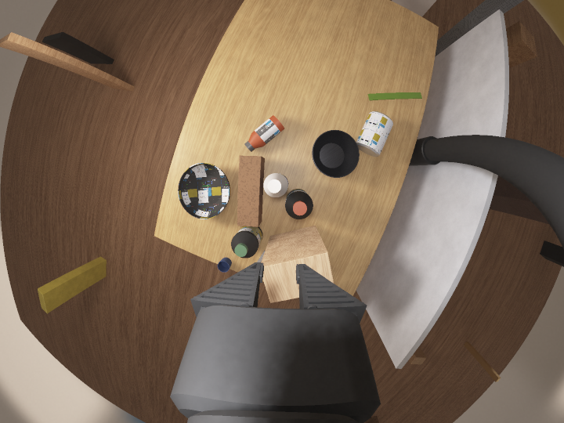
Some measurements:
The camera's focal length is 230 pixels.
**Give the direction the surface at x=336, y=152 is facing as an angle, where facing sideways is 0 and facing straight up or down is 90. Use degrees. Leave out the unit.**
90

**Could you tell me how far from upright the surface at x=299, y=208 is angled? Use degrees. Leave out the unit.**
90

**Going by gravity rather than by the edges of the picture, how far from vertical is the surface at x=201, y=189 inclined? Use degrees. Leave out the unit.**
90

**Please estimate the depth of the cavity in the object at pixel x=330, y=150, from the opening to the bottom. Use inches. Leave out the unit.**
2.4

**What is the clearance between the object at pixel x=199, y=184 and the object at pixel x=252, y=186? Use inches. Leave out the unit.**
1.1

